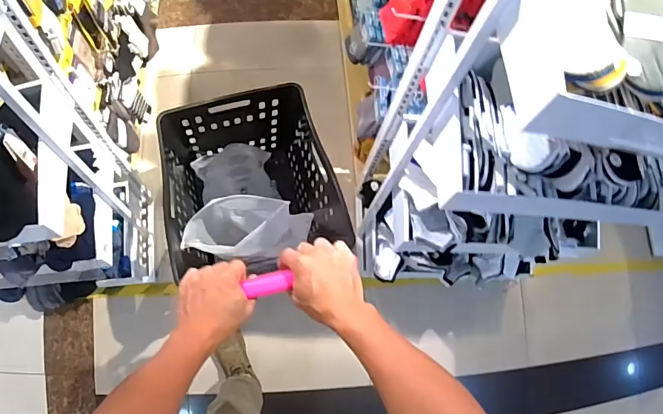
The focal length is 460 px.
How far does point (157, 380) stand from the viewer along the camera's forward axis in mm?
410

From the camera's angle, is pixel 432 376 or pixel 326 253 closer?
pixel 432 376

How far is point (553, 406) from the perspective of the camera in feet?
5.467

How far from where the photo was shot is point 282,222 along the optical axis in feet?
3.360

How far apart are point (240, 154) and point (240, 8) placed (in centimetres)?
104.8

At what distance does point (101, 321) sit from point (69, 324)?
135 millimetres

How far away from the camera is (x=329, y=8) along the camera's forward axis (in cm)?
208.3

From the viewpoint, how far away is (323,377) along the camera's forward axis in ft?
4.606

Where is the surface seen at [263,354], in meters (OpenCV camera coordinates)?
(-0.224, 0.482, 1.426)

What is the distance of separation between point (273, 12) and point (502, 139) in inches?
65.66

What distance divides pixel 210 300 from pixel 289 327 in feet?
4.895

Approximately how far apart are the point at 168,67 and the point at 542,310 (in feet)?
6.409

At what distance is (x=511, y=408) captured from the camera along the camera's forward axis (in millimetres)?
1596

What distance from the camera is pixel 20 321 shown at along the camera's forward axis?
144.5 centimetres

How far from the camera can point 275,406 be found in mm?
1359

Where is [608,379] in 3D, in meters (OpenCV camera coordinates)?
(1.331, 0.759, 1.743)

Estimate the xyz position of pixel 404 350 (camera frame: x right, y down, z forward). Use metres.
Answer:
(0.080, 0.154, 0.470)

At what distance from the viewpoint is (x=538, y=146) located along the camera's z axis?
0.692 metres

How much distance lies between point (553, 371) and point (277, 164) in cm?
138.1
